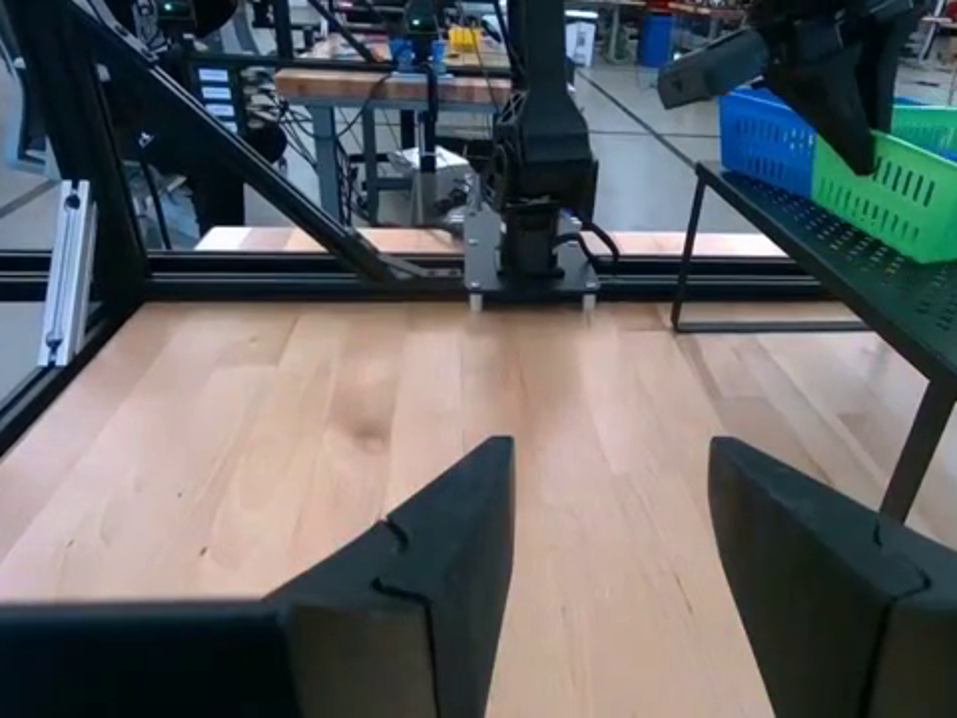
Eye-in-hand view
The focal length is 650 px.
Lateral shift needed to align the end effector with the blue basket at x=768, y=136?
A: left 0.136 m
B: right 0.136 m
B: right 0.136 m

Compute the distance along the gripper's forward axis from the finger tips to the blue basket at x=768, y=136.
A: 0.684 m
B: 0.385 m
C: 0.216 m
B: 0.385 m

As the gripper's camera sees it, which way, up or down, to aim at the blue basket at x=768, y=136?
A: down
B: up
B: up

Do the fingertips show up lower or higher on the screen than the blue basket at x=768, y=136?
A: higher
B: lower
B: lower

